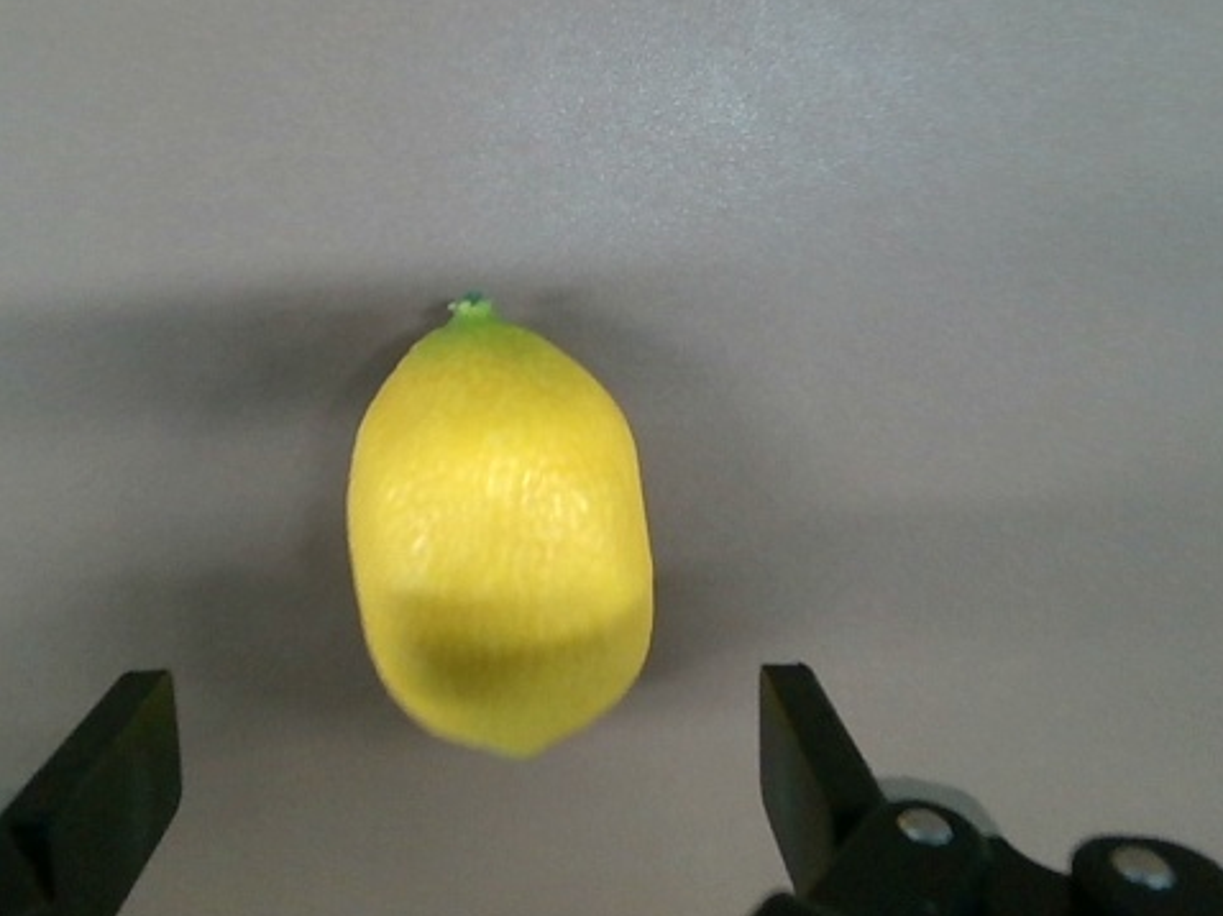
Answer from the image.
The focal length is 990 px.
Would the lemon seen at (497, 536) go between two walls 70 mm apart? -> Yes.
